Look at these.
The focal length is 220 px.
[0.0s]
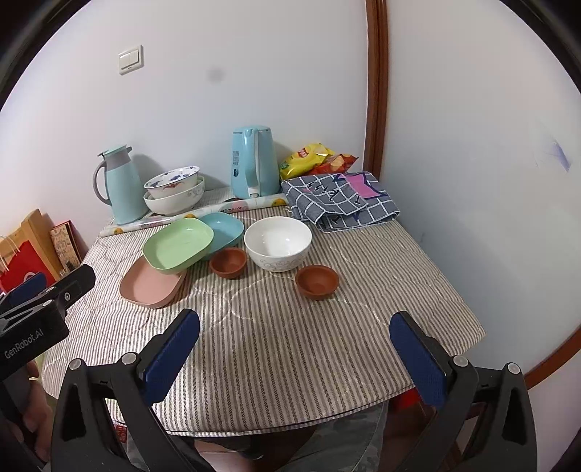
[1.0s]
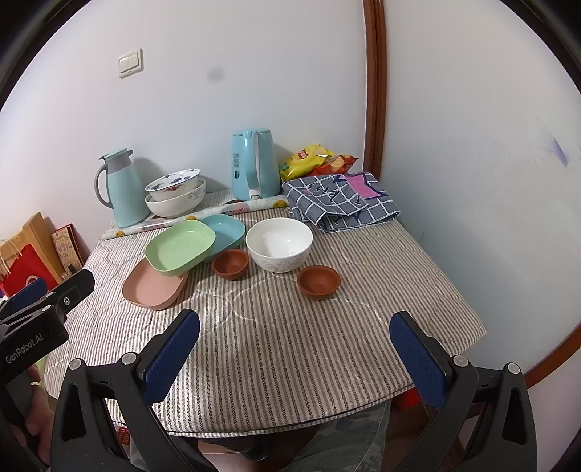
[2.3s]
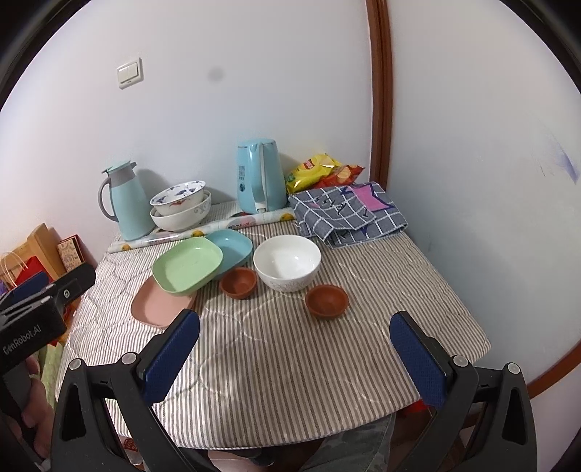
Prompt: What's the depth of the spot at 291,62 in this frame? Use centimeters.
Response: 51.0

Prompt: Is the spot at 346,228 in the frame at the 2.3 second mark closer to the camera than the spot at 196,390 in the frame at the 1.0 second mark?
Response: no

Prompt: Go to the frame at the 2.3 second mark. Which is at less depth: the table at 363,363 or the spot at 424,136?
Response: table at 363,363

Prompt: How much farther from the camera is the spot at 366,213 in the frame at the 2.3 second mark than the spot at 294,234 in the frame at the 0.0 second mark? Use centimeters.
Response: 10.7

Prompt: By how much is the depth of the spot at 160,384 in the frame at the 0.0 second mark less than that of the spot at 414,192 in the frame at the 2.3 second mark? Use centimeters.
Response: 55.6

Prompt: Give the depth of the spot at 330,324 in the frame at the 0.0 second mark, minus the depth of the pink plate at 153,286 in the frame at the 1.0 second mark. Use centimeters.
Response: -5.4

